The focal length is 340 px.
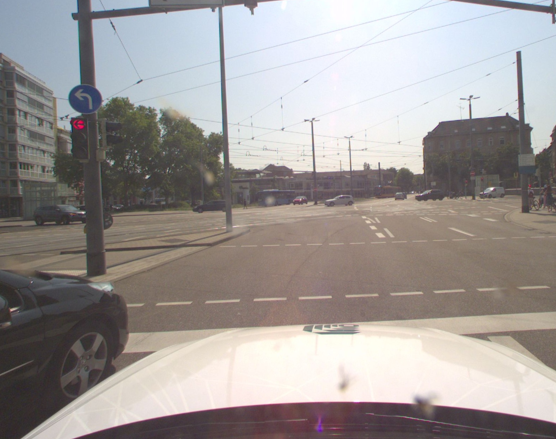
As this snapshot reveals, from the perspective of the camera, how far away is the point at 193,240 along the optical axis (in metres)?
12.3

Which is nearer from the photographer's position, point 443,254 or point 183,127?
point 443,254

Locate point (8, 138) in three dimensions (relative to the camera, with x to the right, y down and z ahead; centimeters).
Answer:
(-4020, -1231, 5751)

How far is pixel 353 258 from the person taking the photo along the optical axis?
8269mm

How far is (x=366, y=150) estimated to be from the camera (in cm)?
3027

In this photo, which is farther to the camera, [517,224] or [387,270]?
[517,224]

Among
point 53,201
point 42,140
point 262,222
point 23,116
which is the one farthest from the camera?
point 42,140

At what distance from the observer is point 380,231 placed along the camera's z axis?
553 inches

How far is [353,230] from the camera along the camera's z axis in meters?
14.7

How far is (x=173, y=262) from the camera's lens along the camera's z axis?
8.79 meters

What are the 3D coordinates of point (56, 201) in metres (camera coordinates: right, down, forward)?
(-25.38, -2.24, 44.02)

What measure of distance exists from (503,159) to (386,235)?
235ft

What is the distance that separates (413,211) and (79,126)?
6120cm

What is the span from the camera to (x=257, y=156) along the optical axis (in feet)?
103

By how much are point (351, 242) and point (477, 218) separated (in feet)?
37.0

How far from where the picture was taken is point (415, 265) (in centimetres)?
708

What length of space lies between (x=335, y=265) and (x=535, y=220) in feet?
46.5

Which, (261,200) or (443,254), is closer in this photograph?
(443,254)

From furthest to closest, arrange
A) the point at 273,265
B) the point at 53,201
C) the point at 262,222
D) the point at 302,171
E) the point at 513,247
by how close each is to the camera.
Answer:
the point at 302,171 > the point at 53,201 > the point at 262,222 > the point at 513,247 > the point at 273,265

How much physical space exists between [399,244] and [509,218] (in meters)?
11.3

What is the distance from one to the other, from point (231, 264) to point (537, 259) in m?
7.05

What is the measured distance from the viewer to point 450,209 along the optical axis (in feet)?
86.1

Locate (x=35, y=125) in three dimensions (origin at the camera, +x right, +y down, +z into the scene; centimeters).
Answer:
(-4022, -1582, 6320)
